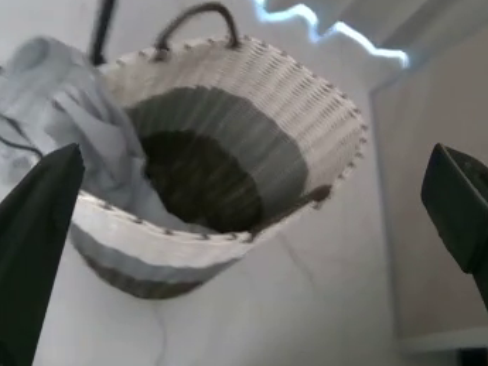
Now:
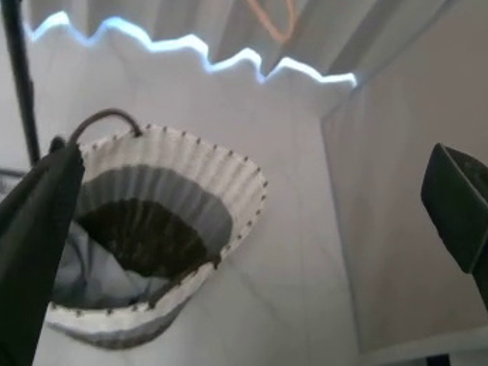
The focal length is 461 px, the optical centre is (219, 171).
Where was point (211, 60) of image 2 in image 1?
[267, 8]
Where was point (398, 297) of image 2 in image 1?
[451, 281]
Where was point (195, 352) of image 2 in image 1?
[229, 313]
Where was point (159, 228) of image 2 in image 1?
[207, 169]
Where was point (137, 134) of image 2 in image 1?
[232, 45]
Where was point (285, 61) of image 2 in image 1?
[338, 26]
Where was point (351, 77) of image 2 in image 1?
[402, 54]
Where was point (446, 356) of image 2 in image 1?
[483, 350]
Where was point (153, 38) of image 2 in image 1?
out of view
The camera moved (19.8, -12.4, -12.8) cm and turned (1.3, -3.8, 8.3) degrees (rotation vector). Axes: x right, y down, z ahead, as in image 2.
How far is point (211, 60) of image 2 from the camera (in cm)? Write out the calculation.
In image 1: (267, 8)
Lens distortion: small
With the camera's turn undone = (267, 8) rotated by (-1.3, 3.8, -8.3) degrees = (274, 11)
Parallax in x = 274 − 211 = 63 px
Pixels from centre = 274 − 219 = 55 px
Depth = (focal length × move right − pixels from centre × move ahead) ÷ parallax = (461 × 19.8 − 55 × (-12.8)) ÷ 63 = (9127.8 − (-704)) ÷ 63 = 9831.8 ÷ 63 = 156.1 cm
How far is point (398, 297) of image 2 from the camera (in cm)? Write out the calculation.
In image 1: (451, 281)
Lens distortion: small
With the camera's turn undone = (451, 281) rotated by (-1.3, 3.8, -8.3) degrees = (507, 258)
Parallax in x = 507 − 398 = 109 px
Pixels from centre = 507 − 219 = 288 px
Depth = (focal length × move right − pixels from centre × move ahead) ÷ parallax = (461 × 19.8 − 288 × (-12.8)) ÷ 109 = (9127.8 − (-3686.4)) ÷ 109 = 12814.2 ÷ 109 = 117.6 cm
